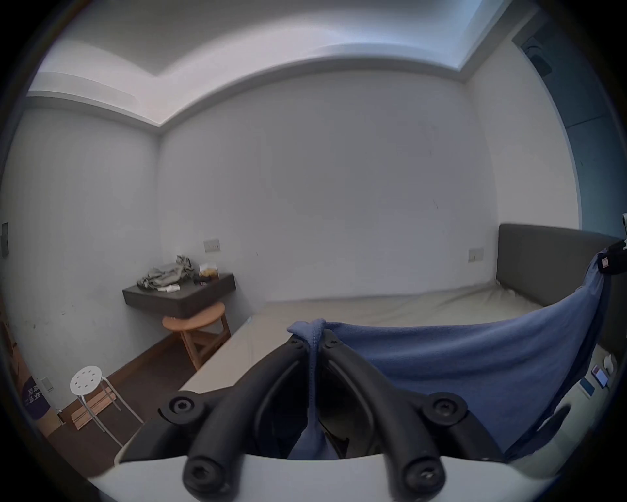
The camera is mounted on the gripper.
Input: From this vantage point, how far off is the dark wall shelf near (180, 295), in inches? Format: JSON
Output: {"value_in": 37}
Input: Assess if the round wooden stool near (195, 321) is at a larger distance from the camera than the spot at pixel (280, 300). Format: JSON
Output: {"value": false}
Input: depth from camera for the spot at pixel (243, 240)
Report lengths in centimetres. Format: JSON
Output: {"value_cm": 140}
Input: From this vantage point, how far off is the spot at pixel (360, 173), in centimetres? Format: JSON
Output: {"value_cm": 119}
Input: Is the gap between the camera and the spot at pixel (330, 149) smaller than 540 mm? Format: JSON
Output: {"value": false}
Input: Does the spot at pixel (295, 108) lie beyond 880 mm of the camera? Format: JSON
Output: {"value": true}
